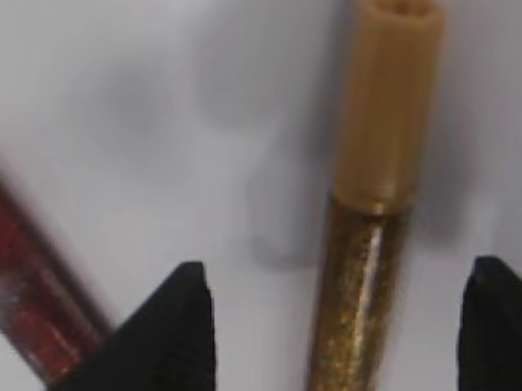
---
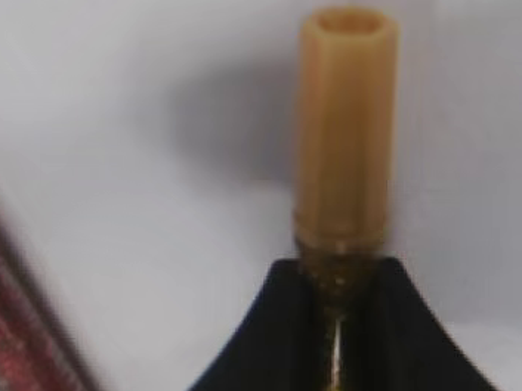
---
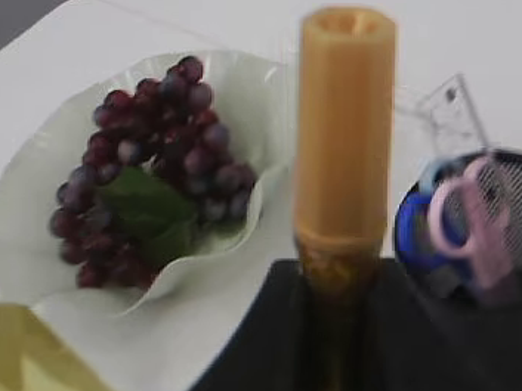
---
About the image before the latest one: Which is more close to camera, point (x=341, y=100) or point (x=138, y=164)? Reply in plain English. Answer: Measured from the camera, the closer of point (x=341, y=100) and point (x=138, y=164) is point (x=341, y=100).
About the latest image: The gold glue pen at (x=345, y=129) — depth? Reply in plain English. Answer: The z-distance from the camera to the gold glue pen at (x=345, y=129) is 9.2 centimetres.
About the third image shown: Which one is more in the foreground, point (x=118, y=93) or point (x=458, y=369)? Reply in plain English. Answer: Between point (x=118, y=93) and point (x=458, y=369), the one that comes first in depth is point (x=458, y=369).
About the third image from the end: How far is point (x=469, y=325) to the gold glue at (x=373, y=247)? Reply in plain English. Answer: The actual distance between point (x=469, y=325) and the gold glue at (x=373, y=247) is close to 1.9 centimetres.
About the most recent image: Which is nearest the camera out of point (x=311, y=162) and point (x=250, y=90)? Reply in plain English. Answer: Of point (x=311, y=162) and point (x=250, y=90), the lower depth value goes to point (x=311, y=162).
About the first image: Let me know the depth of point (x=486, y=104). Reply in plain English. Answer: Measured from the camera, point (x=486, y=104) is 11.2 centimetres away.
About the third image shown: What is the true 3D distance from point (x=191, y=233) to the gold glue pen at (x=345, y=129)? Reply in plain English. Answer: Straight-line distance, point (x=191, y=233) to the gold glue pen at (x=345, y=129): 39.3 centimetres.
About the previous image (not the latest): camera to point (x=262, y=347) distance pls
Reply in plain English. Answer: The distance from the camera to point (x=262, y=347) is 9.1 centimetres.
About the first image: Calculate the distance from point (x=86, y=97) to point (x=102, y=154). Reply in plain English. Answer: Measured point to point, point (x=86, y=97) and point (x=102, y=154) are 1.1 centimetres apart.
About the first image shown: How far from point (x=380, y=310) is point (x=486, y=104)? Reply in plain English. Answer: The real-world distance between point (x=486, y=104) and point (x=380, y=310) is approximately 4.0 centimetres.
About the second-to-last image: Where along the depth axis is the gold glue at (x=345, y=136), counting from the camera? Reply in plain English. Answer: The gold glue at (x=345, y=136) has a depth from the camera of 9.3 centimetres.
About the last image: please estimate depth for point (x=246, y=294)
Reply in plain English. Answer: The distance between the lens and point (x=246, y=294) is 45.9 centimetres.
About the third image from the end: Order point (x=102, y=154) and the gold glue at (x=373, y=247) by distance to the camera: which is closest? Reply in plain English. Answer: Of the two, point (x=102, y=154) and the gold glue at (x=373, y=247), the one nearest the camera is the gold glue at (x=373, y=247).
